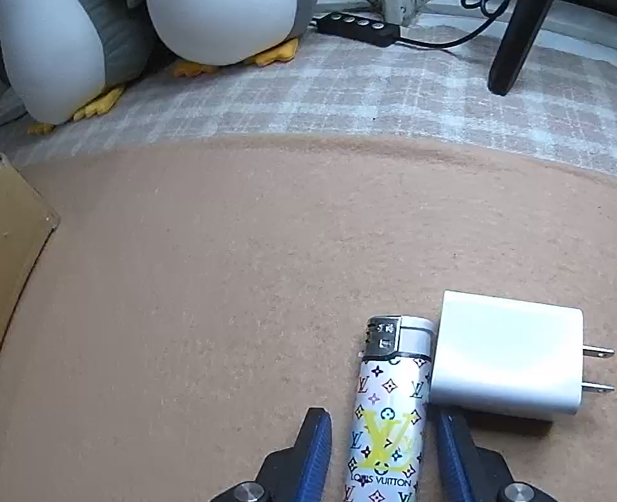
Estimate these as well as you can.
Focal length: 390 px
Work out how far the white wall charger at (504, 363) is from the camera's viewpoint. A rough figure will do.
10 centimeters
what is distance of the white patterned lighter at (384, 449) to the camera
A rough figure will do.
10 centimeters
Of the two, the point at (470, 112) and the point at (551, 315), which one is farther back?
the point at (470, 112)
Depth of the black tripod leg at (527, 12) from the viewer? A rough figure will do.
16 centimeters
Is the point at (173, 365) in front of the point at (89, 127), as seen from the camera? Return a boolean.
true
Tell me the distance between the camera and the point at (77, 397). A rough figure will do.
15 centimeters
From the camera's point of view, is the point at (357, 293) more than 8 centimeters away? Return a boolean.
true
How much distance separates the camera from the point at (72, 297)? A rough figure will do.
19 centimeters
